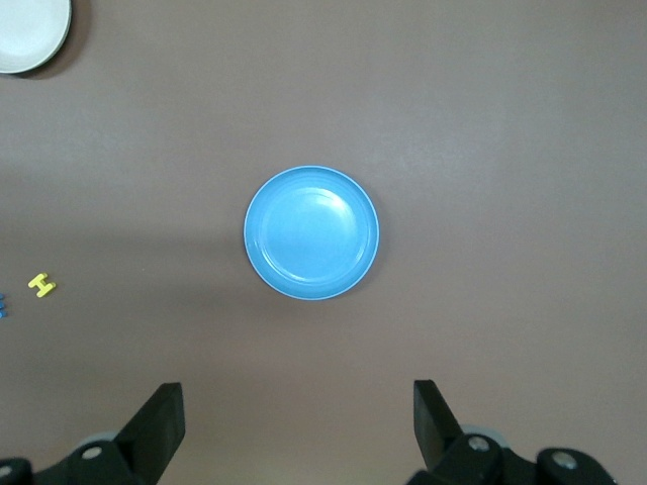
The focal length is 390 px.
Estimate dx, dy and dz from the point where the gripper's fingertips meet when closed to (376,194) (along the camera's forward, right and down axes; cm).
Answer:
(41.9, 8.6, -13.4)

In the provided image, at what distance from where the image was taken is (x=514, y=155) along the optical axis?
566 millimetres

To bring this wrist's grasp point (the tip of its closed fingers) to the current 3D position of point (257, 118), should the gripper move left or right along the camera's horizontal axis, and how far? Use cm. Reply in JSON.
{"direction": "left", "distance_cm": 9.0}

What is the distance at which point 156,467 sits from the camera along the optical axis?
125mm

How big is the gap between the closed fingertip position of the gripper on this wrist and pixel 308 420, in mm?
526

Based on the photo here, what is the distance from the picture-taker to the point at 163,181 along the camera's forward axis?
596 mm

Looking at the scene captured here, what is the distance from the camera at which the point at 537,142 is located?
0.56 m

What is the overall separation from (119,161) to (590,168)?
702 millimetres

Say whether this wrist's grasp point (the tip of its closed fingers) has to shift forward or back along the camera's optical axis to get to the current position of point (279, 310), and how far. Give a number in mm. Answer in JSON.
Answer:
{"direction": "forward", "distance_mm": 450}

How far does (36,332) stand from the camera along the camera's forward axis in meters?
0.64

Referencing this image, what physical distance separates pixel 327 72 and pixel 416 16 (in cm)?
14.6

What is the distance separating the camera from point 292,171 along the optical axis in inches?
22.04

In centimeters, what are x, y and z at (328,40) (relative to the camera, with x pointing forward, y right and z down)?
(55.8, 0.3, -29.2)

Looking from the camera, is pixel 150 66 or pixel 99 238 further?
pixel 99 238

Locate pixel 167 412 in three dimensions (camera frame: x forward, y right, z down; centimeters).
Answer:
(13.4, -5.5, 5.8)

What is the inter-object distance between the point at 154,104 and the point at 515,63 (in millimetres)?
529

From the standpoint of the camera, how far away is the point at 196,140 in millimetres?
586

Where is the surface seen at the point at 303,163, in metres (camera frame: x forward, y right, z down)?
(0.583, -0.033, -0.121)

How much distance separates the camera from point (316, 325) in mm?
614

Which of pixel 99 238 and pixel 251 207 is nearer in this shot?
pixel 251 207

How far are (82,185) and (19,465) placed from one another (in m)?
0.61

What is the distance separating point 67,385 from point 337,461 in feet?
1.54

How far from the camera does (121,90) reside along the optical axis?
582 millimetres

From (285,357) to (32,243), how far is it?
44.3 cm
